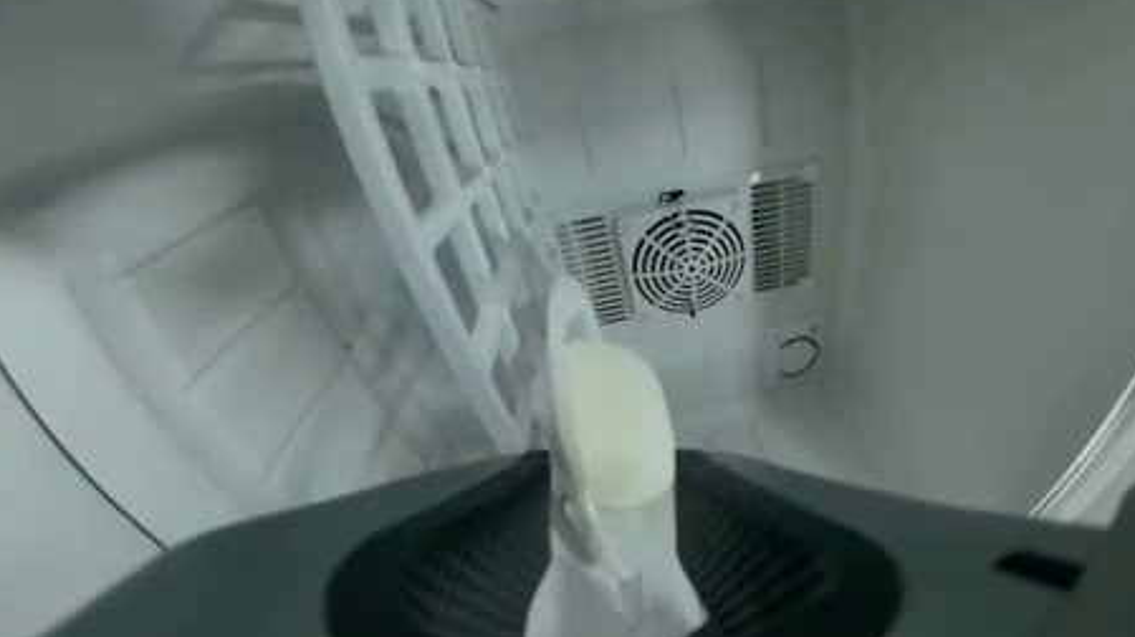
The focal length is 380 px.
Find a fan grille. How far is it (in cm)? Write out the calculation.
Location: (691, 251)
Edge pixels: (634, 287), (738, 235)
Apparent size = √((738 - 634)² + (287 - 235)²) = 116 px
Real size ≈ 8.1 cm
Distance = focal length · real size / apparent size = 380 · 8.1 / 116 = 26.5 cm
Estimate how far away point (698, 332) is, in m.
0.299
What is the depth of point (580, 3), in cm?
18.1
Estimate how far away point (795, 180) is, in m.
0.247
